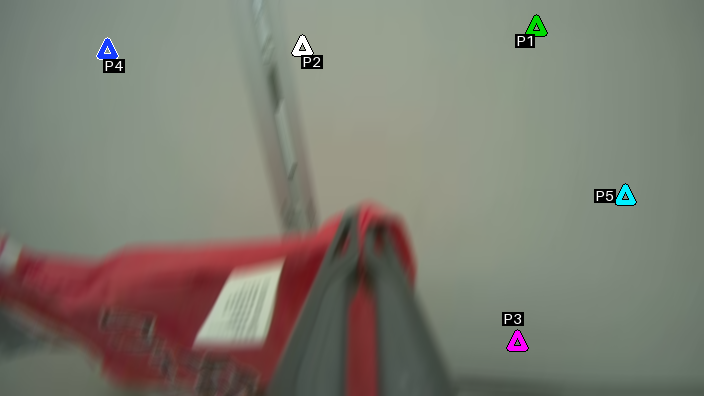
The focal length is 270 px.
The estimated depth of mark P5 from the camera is 401 mm.
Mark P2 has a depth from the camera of 423 mm.
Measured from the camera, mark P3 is 513 mm away.
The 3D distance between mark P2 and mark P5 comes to 547 mm.
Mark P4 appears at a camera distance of 481 mm.
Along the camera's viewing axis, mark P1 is 361 mm out.
